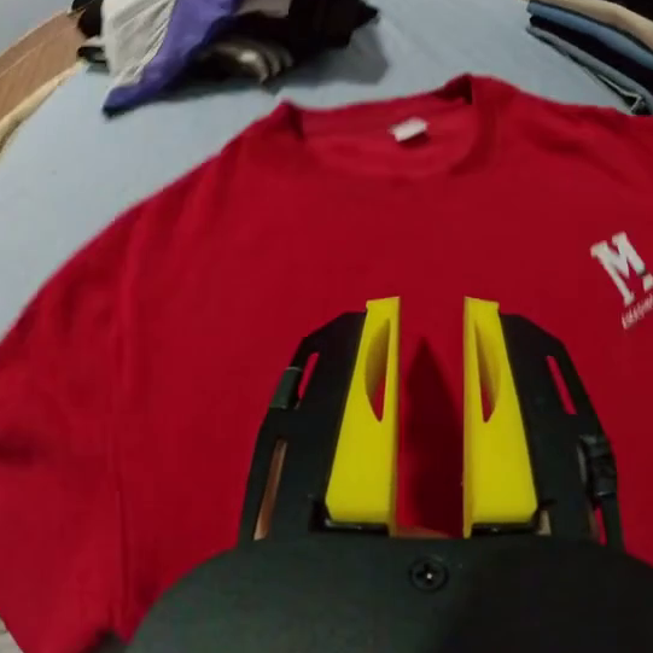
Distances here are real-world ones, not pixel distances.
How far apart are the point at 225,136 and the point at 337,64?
0.479ft

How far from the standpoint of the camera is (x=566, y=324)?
185 mm

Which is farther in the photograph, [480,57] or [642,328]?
[480,57]

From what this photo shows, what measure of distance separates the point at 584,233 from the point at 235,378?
270 mm

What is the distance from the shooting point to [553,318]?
18.7 cm

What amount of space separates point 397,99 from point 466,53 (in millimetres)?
166

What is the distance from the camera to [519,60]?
0.989 feet

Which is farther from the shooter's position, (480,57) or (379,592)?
(480,57)

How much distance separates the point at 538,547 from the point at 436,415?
137mm

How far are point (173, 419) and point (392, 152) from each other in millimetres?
235

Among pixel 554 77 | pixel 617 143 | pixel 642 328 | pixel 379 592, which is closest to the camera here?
pixel 379 592

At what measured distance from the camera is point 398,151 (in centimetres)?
23.8

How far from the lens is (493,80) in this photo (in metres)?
0.23

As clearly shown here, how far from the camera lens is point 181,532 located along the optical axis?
0.17 metres

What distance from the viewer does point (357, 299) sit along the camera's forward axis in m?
0.20

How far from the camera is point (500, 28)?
33.2 cm

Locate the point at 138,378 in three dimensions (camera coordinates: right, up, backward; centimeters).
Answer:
(-11.5, -3.1, -19.6)

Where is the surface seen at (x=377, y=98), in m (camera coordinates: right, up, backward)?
(0.035, 0.212, -0.274)

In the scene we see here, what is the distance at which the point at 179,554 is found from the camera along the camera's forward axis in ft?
0.54

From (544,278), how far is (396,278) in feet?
0.34

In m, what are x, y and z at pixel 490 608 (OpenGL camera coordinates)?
(0.022, -0.045, -0.038)

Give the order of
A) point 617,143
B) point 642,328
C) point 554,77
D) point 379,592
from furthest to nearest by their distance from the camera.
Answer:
point 554,77
point 617,143
point 642,328
point 379,592

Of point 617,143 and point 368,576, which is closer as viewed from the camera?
point 368,576
